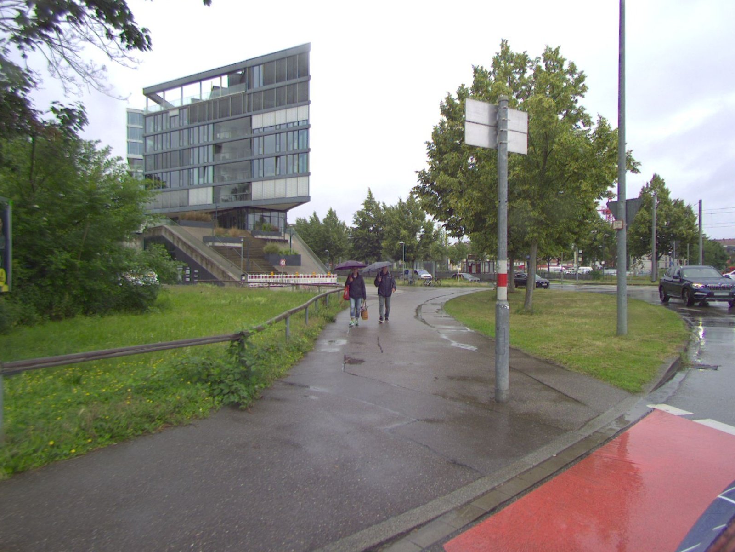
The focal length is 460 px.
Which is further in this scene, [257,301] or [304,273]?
[304,273]

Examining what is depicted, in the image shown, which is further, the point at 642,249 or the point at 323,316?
the point at 642,249

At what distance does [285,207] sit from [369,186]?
13.4 meters

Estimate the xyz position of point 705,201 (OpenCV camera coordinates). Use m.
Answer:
(35.81, -7.64, 48.41)

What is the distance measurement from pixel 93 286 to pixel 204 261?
30.3m

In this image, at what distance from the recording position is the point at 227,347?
756 centimetres

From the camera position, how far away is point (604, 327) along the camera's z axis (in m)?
11.5

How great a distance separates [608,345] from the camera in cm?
886

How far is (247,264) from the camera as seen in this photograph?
1676 inches

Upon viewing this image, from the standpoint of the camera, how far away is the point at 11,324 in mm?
12093

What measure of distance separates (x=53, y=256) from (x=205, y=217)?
42797 mm

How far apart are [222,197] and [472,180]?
56050 mm

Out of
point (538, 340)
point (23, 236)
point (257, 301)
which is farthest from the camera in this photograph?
point (257, 301)

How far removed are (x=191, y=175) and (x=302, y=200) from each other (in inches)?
819

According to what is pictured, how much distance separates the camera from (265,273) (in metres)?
42.6

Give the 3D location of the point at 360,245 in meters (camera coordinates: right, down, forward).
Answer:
(-1.07, -4.41, 68.81)

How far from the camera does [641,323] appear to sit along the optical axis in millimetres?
12208

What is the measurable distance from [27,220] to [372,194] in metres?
57.2

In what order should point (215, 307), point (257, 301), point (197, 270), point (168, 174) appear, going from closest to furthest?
point (215, 307)
point (257, 301)
point (197, 270)
point (168, 174)

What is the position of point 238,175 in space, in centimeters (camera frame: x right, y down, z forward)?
(-1913, -1426, 6717)

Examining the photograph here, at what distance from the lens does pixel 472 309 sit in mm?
17551

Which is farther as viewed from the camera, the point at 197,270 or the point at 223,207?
the point at 223,207

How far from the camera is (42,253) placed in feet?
48.4
